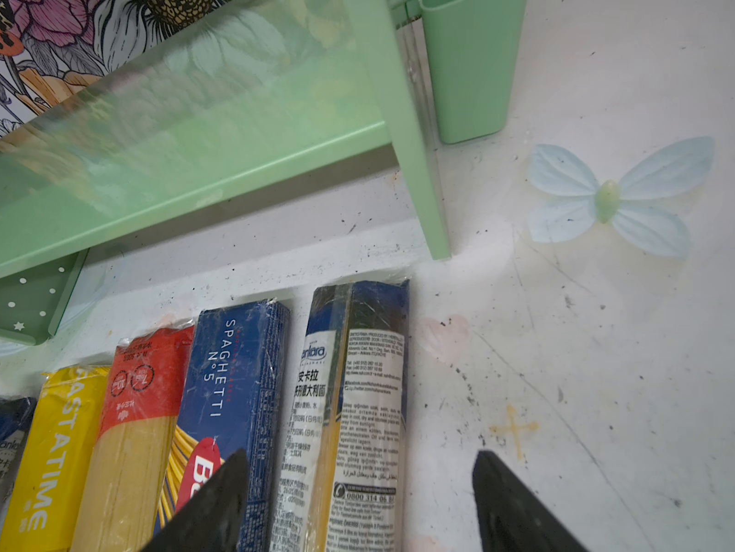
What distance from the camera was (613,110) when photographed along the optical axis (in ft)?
0.765

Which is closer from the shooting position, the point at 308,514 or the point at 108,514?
the point at 308,514

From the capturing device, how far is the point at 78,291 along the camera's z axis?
1.305 feet

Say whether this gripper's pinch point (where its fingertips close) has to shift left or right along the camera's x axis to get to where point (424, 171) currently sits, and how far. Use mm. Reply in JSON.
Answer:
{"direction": "right", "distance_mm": 28}

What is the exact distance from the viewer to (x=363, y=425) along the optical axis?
0.173 metres

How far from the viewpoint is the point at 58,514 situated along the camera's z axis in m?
0.232

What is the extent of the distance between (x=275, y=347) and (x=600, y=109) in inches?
11.60

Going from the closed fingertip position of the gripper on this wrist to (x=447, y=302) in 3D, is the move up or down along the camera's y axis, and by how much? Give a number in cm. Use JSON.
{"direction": "up", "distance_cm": 3.6}

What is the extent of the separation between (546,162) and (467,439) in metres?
0.193

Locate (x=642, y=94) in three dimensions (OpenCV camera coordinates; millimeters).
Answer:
(198, -122, 230)

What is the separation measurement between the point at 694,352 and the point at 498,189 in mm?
144

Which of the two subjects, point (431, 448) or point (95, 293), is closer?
point (431, 448)

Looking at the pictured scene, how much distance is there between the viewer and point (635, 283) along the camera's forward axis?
183mm

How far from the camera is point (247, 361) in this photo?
22.5cm

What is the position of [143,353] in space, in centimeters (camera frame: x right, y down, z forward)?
(-19.7, 6.4, 26.4)

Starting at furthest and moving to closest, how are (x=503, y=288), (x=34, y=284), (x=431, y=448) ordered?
1. (x=34, y=284)
2. (x=503, y=288)
3. (x=431, y=448)

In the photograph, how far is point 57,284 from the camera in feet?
1.284

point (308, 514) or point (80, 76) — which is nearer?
point (308, 514)

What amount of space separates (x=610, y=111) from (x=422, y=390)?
23.4 cm

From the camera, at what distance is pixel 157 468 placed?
0.735 ft

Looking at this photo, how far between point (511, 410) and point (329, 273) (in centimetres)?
16.4

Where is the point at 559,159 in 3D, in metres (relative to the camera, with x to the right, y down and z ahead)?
(0.141, -0.079, 0.232)

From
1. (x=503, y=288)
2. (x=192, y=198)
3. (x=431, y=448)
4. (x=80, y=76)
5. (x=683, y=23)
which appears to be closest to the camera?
(x=192, y=198)

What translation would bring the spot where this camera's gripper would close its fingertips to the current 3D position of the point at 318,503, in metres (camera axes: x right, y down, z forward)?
(-0.026, 0.061, 0.070)

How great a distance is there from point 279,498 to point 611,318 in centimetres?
22.0

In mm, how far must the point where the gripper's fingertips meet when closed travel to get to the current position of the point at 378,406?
87

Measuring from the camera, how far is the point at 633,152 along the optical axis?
0.215m
